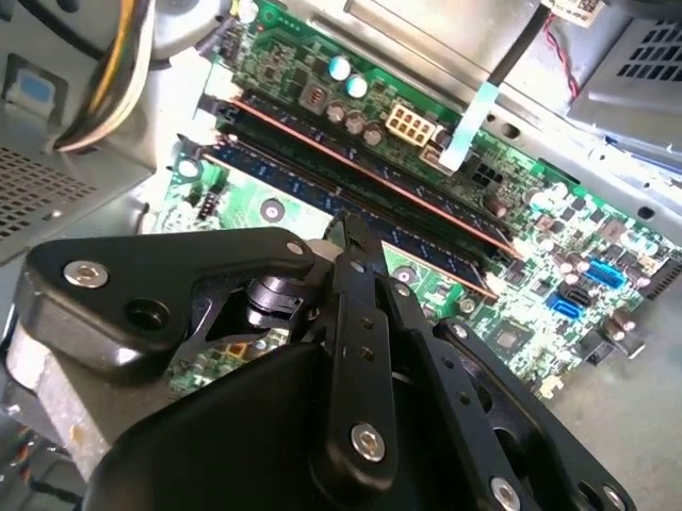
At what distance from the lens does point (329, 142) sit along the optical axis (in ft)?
0.557

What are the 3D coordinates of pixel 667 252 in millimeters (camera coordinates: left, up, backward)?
(-165, 1, -210)

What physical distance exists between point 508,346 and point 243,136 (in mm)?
181

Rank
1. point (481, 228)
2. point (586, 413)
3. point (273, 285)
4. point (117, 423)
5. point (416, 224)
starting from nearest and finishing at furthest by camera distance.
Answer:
point (117, 423) → point (273, 285) → point (481, 228) → point (416, 224) → point (586, 413)

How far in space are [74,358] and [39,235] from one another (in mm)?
91

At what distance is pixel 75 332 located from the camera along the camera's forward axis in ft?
0.207

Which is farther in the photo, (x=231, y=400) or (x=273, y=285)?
(x=273, y=285)

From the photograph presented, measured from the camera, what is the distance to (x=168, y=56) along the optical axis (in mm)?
183

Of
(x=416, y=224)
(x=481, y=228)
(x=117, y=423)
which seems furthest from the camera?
(x=416, y=224)

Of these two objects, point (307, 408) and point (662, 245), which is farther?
point (662, 245)

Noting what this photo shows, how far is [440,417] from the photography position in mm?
76

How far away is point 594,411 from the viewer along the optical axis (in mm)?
224

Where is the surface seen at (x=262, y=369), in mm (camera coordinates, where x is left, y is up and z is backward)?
(14, -21, -76)

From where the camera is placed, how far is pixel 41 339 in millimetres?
65

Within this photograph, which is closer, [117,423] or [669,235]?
[117,423]

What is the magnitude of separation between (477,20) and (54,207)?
0.611 feet

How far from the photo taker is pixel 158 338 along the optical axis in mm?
66

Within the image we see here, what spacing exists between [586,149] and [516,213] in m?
0.046

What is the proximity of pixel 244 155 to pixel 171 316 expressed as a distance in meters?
0.115

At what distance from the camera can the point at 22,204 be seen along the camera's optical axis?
0.142 m

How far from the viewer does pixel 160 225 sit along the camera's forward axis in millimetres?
211

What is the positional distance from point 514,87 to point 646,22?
52 millimetres

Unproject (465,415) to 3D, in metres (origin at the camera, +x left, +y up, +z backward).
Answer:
(-0.023, -0.029, -0.077)
